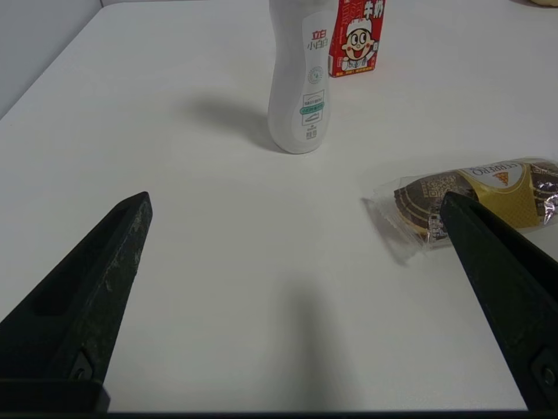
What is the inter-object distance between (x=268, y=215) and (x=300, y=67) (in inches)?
4.68

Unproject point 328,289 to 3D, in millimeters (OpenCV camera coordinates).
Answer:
(34, 55, 259)

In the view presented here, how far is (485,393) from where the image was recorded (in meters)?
0.21

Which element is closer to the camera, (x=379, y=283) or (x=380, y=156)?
(x=379, y=283)

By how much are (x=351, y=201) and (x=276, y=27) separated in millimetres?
148

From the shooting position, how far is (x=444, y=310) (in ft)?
0.81

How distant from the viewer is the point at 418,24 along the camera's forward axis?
547 millimetres

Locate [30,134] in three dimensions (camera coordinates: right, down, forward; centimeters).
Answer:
(-26.5, -8.0, 38.8)

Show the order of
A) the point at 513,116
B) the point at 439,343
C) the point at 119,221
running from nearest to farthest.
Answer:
the point at 119,221, the point at 439,343, the point at 513,116

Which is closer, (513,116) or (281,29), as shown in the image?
(281,29)

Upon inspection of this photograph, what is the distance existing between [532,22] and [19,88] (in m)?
0.69

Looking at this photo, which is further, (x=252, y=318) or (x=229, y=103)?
(x=229, y=103)

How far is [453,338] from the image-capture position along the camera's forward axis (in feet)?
0.77

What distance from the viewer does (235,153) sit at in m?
0.36

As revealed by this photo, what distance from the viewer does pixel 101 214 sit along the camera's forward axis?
0.31m

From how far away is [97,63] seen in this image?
49.3cm

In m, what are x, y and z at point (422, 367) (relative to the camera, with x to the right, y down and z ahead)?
(0.085, 0.093, 0.223)

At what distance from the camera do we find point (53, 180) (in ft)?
1.11

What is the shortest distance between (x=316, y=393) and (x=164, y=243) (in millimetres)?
155

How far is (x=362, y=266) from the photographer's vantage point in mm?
271

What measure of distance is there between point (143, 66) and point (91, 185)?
221 mm

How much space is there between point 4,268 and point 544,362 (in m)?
0.33

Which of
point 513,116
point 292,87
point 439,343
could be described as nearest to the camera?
point 439,343
